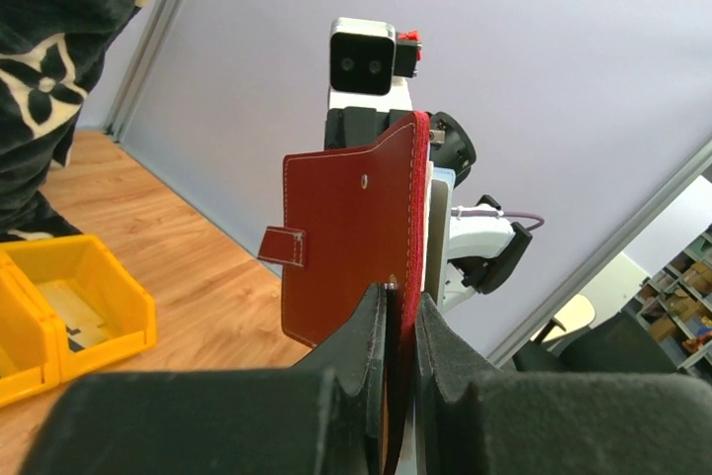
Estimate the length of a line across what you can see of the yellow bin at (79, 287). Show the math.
Physical size ≈ 18.3 cm
Edges: (52, 238), (117, 360)
Apparent size = sqrt((117 - 52)^2 + (360 - 238)^2) = 138 px
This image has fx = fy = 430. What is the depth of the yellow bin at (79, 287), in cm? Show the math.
Distance = focal length * physical size / apparent size = 430 * 18.3 / 138 = 57.0 cm
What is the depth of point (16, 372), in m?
0.475
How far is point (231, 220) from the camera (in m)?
1.003
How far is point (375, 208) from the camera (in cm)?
14.4
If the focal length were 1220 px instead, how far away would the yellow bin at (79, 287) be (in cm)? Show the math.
Distance = focal length * physical size / apparent size = 1220 * 18.3 / 138 = 161.8 cm
